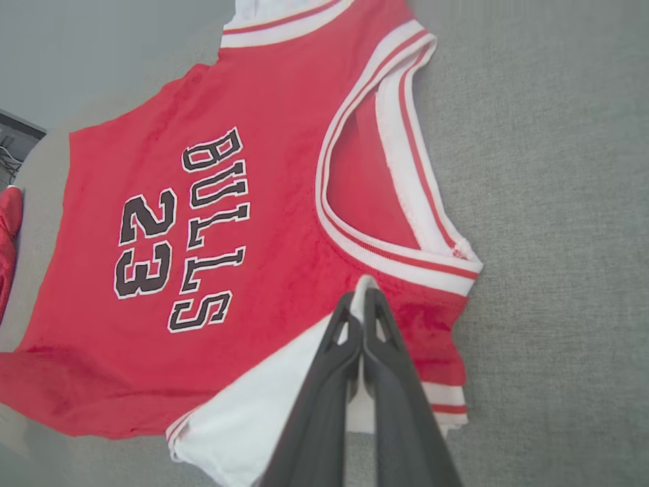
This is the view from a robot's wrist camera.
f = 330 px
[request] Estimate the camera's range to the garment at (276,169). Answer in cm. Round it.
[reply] 22 cm
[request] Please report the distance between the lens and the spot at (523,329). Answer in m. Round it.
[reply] 0.13 m
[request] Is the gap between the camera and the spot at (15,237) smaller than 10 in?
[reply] no
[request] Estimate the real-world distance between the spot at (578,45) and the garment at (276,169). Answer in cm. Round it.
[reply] 18 cm
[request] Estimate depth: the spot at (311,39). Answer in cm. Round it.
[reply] 23 cm
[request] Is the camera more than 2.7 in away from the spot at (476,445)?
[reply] yes
